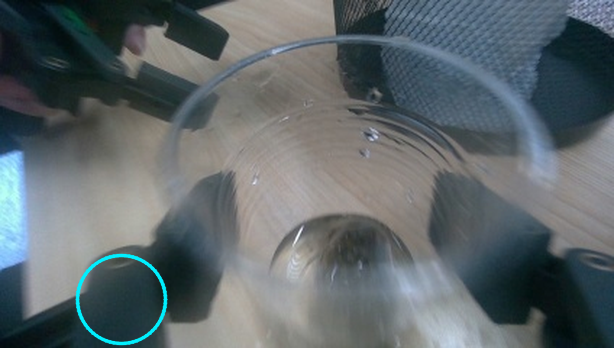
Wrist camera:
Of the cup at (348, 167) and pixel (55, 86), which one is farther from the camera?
the cup at (348, 167)
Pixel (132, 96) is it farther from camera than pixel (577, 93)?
no
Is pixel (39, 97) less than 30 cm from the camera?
yes
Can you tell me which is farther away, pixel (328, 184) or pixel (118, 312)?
pixel (328, 184)
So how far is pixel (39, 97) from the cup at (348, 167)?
14.4 cm
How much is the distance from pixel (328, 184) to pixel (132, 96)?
10.6 cm
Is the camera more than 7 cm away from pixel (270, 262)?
yes
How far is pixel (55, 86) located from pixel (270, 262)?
11.4 cm
